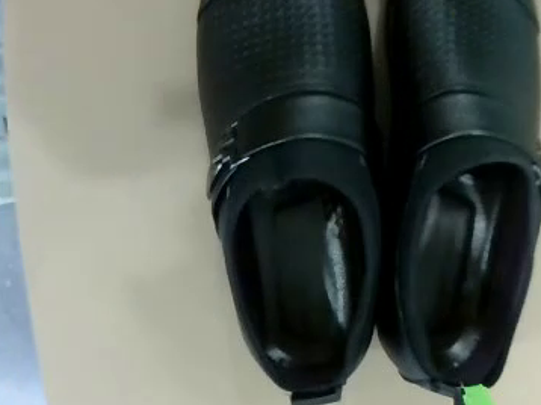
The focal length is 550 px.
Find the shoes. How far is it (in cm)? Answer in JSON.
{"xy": [289, 139], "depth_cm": 21.1}
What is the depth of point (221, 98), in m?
0.25
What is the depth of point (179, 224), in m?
0.33
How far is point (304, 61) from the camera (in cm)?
21.9
